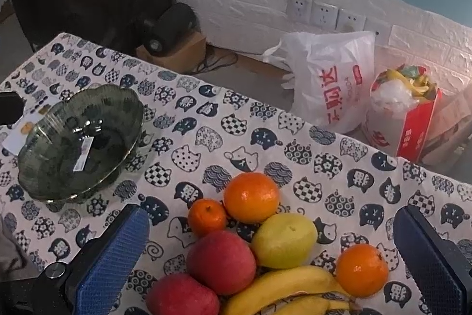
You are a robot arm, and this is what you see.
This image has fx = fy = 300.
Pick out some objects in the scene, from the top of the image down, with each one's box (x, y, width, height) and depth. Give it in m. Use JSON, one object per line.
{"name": "small cardboard box", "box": [136, 31, 71, 42], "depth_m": 1.077}
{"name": "white plastic bag", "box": [262, 32, 113, 101], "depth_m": 0.815}
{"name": "small cardboard box", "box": [362, 76, 79, 86], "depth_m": 0.729}
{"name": "green glass bowl", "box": [18, 85, 126, 118], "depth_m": 0.440}
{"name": "orange fruit", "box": [223, 172, 56, 52], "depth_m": 0.335}
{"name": "orange fruit", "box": [187, 198, 41, 39], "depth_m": 0.323}
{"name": "red apple", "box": [186, 230, 70, 66], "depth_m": 0.269}
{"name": "orange fruit", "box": [334, 244, 55, 54], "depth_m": 0.285}

